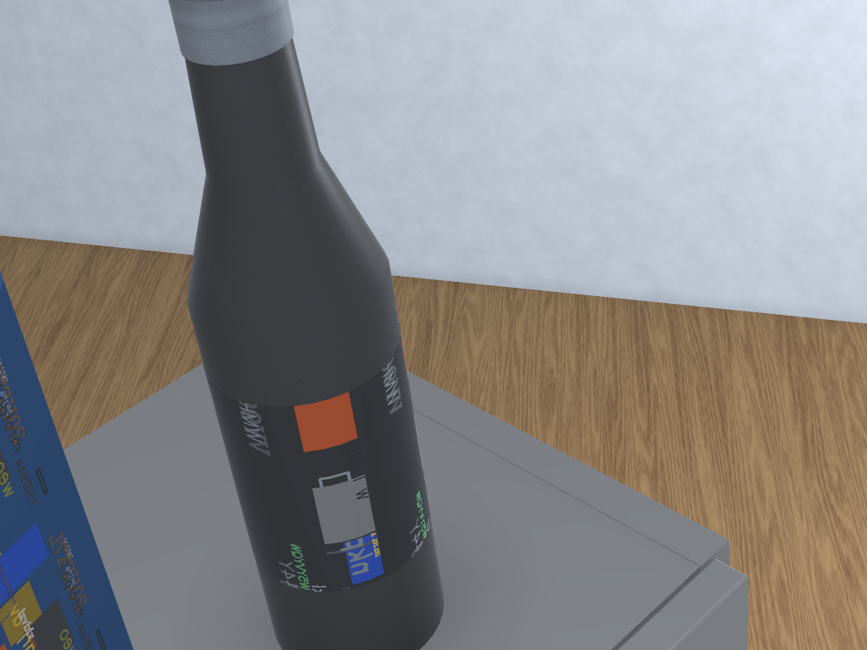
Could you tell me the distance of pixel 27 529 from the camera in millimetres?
363

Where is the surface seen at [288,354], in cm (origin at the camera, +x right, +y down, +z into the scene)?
(-4.0, 0.8, 39.5)

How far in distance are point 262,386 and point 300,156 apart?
0.067m

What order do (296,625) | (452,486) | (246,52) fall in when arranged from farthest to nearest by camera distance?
(452,486) → (296,625) → (246,52)

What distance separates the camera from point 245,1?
352 mm

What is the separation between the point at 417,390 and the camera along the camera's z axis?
1.941ft

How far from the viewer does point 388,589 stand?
0.454 metres

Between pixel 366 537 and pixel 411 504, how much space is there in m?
0.019

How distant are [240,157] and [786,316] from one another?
2.995 m

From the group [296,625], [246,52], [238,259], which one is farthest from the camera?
[296,625]

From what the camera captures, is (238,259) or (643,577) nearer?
(238,259)

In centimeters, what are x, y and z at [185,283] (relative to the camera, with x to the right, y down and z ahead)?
(-63.7, -10.8, 366.7)

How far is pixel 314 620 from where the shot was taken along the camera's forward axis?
458 mm

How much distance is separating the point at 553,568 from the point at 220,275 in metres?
0.178

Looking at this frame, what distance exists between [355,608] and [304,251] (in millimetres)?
129

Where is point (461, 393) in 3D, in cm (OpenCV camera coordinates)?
(6.3, 15.1, 315.9)

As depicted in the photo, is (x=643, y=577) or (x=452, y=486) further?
(x=452, y=486)

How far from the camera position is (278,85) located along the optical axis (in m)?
0.369

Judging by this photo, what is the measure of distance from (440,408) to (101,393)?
9.352 feet

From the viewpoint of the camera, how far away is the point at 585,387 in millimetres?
3125

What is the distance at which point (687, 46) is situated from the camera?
2949 millimetres

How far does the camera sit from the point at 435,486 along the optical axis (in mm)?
543

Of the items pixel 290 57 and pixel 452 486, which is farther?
pixel 452 486
